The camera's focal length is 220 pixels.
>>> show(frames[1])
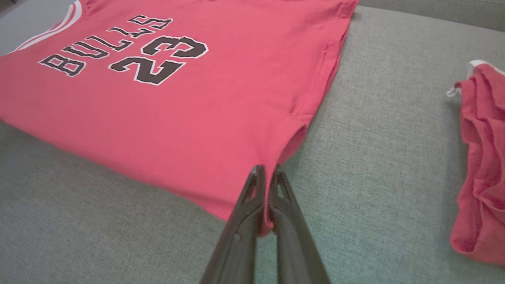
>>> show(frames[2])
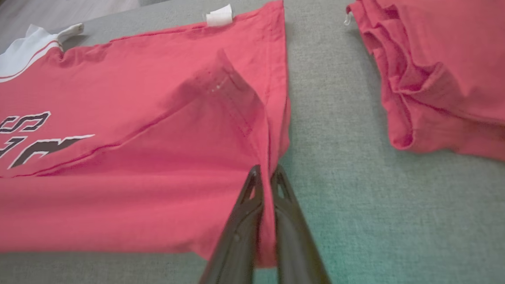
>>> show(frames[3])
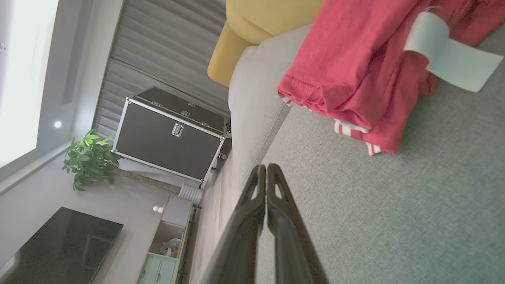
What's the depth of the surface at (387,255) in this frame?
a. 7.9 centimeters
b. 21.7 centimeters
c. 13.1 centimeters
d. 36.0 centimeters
c. 13.1 centimeters
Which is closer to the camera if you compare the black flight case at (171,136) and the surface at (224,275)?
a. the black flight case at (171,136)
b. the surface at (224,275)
b. the surface at (224,275)
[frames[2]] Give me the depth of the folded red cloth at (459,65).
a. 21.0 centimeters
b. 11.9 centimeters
b. 11.9 centimeters
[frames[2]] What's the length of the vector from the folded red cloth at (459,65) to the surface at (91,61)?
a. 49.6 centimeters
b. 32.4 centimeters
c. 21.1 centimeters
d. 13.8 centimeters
b. 32.4 centimeters
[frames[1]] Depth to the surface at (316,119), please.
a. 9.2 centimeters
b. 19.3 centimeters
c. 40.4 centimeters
b. 19.3 centimeters
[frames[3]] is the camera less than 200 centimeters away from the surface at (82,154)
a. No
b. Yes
a. No
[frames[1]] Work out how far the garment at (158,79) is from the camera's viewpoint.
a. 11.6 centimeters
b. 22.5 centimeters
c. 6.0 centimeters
b. 22.5 centimeters
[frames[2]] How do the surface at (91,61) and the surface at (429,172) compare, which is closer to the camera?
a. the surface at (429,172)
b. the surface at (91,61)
a. the surface at (429,172)
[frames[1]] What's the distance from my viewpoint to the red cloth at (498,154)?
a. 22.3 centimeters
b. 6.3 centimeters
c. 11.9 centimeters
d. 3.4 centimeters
c. 11.9 centimeters
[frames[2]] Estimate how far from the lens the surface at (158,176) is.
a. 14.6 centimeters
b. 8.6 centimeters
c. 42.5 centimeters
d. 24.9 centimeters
a. 14.6 centimeters
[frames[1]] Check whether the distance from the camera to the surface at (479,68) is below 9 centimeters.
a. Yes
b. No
b. No
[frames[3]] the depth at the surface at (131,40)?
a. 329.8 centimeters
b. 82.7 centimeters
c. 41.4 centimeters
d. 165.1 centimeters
a. 329.8 centimeters
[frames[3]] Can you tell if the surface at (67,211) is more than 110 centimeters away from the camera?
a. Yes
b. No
a. Yes
